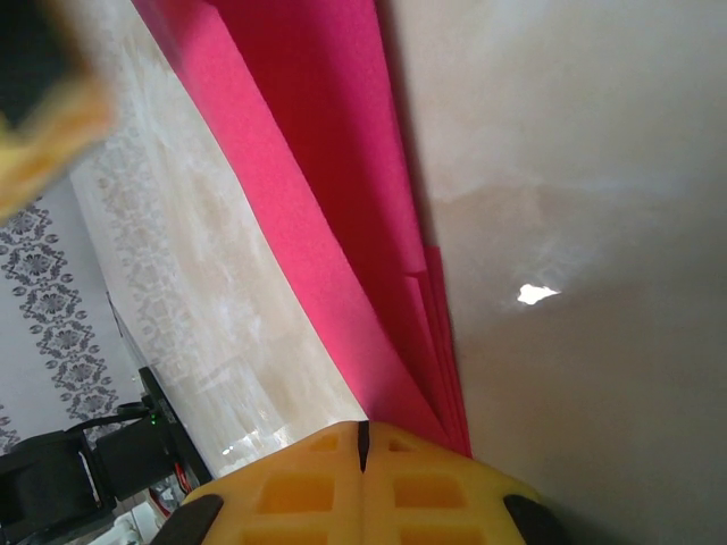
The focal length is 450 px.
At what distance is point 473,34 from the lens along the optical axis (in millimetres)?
49

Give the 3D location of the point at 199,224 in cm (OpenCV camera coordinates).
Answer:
(-5.8, -1.9, 15.8)

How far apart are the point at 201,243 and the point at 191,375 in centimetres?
14.0

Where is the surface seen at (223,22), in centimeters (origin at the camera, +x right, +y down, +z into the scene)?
(-2.2, -4.0, 7.0)

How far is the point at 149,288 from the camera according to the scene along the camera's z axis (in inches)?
11.96

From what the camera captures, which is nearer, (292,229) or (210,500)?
(210,500)

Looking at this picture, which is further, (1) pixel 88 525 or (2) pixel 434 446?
(1) pixel 88 525

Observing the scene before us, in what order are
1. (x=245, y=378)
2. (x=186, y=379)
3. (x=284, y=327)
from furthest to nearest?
(x=186, y=379), (x=245, y=378), (x=284, y=327)

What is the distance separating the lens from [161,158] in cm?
17.1

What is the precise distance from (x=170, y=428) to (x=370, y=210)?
41.6 centimetres

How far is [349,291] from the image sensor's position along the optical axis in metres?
0.080

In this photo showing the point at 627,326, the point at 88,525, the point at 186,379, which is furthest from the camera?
the point at 88,525

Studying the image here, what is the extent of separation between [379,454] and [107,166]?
289 millimetres

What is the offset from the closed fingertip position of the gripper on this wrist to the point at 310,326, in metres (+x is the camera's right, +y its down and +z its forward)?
(-0.014, -0.023, 0.016)

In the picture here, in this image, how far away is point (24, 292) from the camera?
59.3 centimetres

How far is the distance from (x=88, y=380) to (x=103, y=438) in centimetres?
33.4

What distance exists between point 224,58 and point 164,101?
0.085 m

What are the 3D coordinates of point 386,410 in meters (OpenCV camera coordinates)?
(0.004, 0.026, 0.087)

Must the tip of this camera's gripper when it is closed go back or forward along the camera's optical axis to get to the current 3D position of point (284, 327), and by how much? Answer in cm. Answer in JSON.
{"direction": "forward", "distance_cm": 3.0}

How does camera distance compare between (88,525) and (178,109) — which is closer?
(178,109)

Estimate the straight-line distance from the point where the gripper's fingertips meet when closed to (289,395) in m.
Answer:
0.051

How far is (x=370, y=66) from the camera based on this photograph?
61 mm

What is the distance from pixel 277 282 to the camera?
0.383 feet

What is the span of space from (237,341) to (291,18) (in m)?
0.122

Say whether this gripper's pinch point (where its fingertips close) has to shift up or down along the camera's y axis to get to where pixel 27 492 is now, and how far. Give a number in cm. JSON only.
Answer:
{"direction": "down", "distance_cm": 13.2}

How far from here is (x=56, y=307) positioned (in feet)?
2.040

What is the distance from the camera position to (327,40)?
0.064 m
